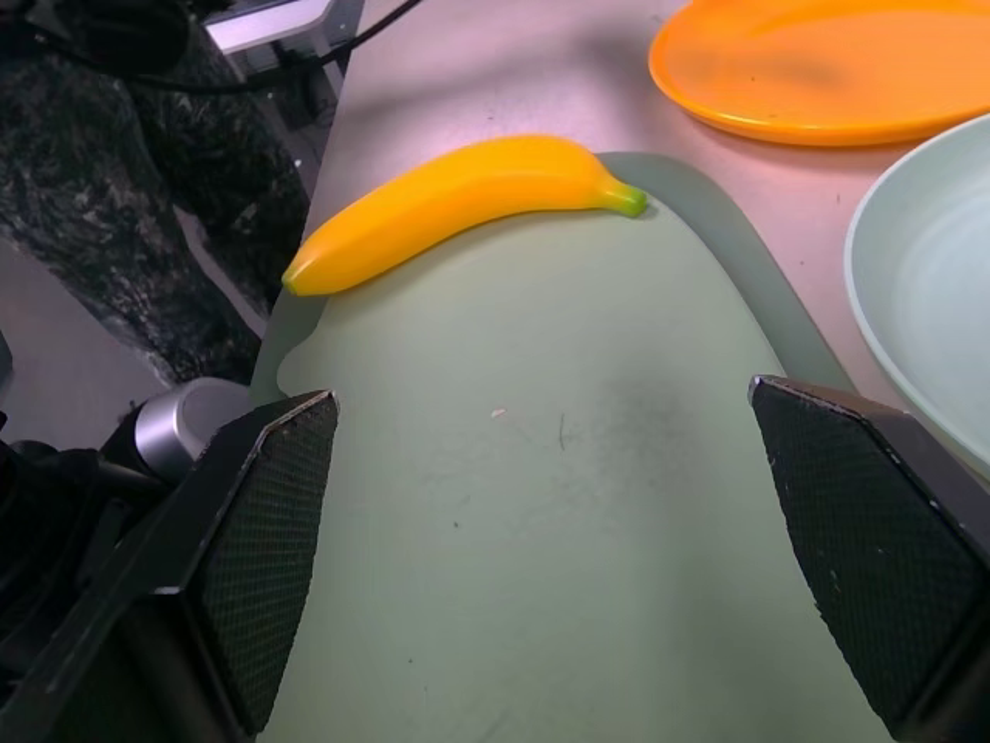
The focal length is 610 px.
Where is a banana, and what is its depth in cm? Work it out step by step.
Pixel: (492, 178)
Endpoints: (304, 244), (603, 167)
Apparent size = sqrt((603 - 304)^2 + (244 - 167)^2) = 309 px
Actual size ≈ 13.0 cm
Distance from the camera = focal length * actual size / apparent size = 610 * 13.0 / 309 = 25.7 cm
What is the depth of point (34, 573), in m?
0.283
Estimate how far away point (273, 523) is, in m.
0.073
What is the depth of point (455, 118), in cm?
37.5
